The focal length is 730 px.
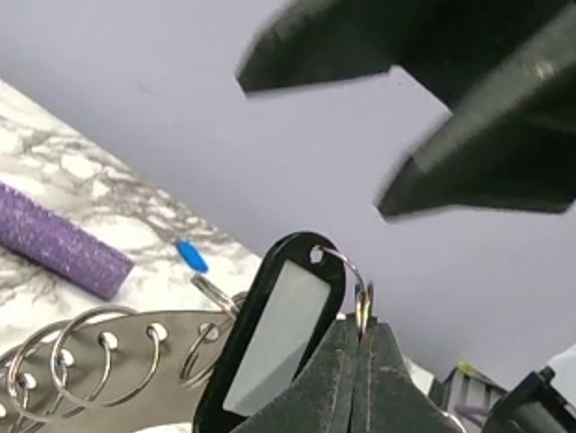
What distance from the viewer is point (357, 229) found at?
2.750 feet

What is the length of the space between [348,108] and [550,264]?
0.286 meters

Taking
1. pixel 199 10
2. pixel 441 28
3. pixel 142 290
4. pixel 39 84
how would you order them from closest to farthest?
pixel 441 28
pixel 142 290
pixel 199 10
pixel 39 84

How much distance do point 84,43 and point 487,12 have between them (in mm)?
781

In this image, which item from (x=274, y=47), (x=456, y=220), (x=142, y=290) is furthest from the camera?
(x=456, y=220)

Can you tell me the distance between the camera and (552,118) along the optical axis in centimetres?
14.7

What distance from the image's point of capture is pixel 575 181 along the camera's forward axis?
17.7cm

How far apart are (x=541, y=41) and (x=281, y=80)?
5.4 centimetres

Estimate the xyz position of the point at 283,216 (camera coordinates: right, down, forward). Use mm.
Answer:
(-3, 1, 862)

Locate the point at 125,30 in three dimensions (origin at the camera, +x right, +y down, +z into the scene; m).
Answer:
(-0.184, -0.214, 0.885)

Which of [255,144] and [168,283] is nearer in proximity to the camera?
[168,283]

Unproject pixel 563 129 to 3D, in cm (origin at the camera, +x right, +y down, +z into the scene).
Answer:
(6.1, -1.9, 15.4)

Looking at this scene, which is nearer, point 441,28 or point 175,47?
point 441,28

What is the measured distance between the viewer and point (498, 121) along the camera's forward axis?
0.136m

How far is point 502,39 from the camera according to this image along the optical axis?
7.57 inches

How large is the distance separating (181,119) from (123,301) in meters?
0.326

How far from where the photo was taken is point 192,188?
890mm

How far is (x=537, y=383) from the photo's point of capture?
0.494 m

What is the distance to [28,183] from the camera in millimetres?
708

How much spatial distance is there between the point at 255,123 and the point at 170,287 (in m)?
0.259

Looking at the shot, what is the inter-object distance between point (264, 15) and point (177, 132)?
171 mm

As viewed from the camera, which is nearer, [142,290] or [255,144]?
[142,290]

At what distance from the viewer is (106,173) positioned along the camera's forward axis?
81.4 cm
